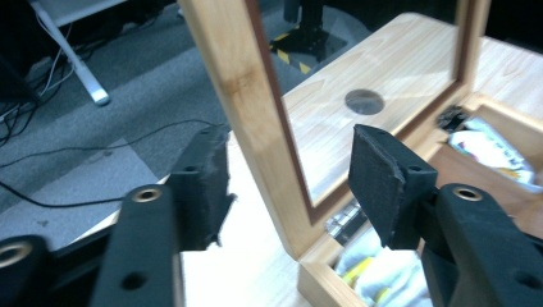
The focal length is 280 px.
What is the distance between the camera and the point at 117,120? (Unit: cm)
Roughly 131.3 cm.
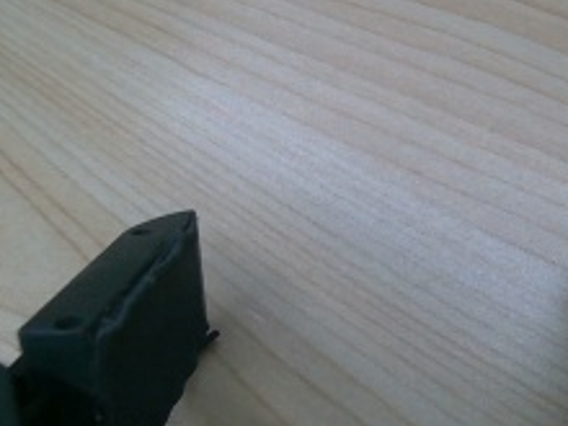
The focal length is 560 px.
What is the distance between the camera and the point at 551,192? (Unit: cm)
Roughly 10.9 cm.
